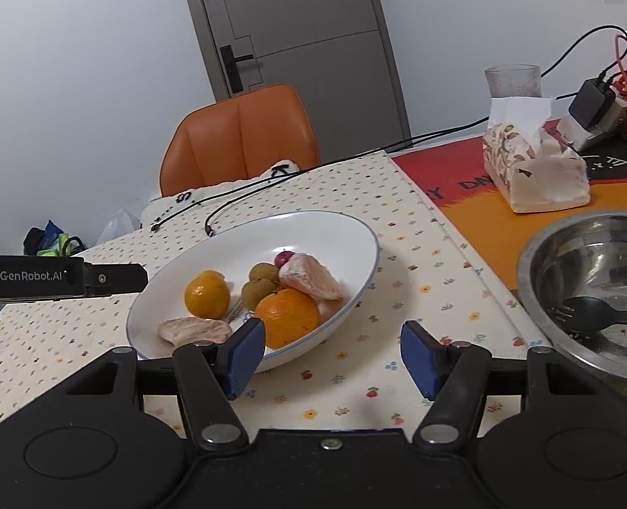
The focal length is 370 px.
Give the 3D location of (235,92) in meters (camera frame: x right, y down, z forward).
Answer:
(-0.378, -0.758, 1.621)

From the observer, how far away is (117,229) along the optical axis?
5.284ft

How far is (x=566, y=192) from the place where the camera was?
0.295 m

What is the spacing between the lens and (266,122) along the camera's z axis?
913 millimetres

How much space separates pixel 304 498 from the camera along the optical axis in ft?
0.146

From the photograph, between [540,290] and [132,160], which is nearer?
[540,290]

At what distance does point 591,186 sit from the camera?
325 millimetres

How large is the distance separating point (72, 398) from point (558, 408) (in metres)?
0.096

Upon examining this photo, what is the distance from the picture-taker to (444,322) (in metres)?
0.229

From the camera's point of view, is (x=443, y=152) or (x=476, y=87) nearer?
(x=443, y=152)

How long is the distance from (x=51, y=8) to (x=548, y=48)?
217.7 cm

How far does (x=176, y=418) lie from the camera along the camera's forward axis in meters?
0.217

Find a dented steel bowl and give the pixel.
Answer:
[620, 231]

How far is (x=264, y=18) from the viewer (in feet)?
4.843

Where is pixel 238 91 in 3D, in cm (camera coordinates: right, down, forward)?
(-36.1, -76.5, 162.0)

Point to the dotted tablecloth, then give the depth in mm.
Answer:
(420, 257), 301 mm

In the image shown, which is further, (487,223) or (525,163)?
(487,223)

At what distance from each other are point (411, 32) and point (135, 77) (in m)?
1.300

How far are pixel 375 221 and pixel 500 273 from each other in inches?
6.27
